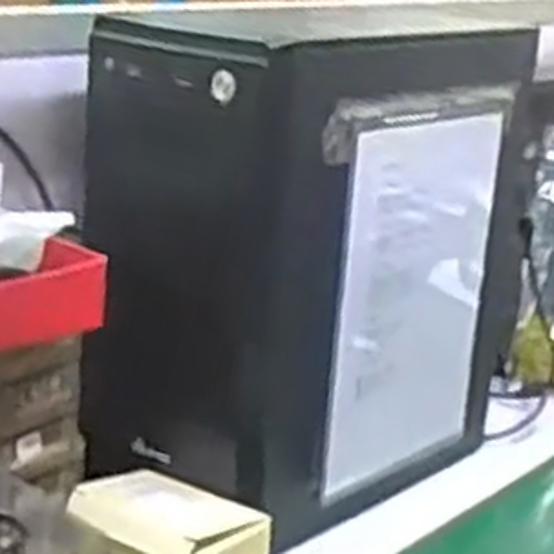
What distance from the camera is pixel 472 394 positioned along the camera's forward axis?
1.198m

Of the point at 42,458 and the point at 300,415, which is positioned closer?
the point at 42,458

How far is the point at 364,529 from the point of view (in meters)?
1.112

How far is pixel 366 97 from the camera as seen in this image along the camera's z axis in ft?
3.173

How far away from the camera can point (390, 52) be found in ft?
3.229

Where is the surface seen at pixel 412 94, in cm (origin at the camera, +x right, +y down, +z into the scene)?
(10.7, -14.4, 101.5)

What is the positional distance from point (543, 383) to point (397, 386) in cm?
38.5

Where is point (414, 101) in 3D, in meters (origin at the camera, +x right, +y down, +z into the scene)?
(0.109, -0.138, 1.016)

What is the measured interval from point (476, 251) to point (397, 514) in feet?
0.822

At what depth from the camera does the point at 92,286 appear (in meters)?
0.839

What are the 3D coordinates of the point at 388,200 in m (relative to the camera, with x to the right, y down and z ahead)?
(0.088, -0.060, 1.007)

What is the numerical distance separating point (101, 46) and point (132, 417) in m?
0.311

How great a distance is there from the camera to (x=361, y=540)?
109.4 cm

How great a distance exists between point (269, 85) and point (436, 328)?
33.0cm

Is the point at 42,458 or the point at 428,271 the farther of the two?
the point at 428,271

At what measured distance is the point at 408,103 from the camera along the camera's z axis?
3.316 feet

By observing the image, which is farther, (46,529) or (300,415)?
(300,415)

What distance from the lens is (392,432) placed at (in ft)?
3.632

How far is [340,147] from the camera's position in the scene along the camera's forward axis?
3.099ft

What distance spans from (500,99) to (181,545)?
0.495 metres

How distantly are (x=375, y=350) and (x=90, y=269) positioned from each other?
299 millimetres
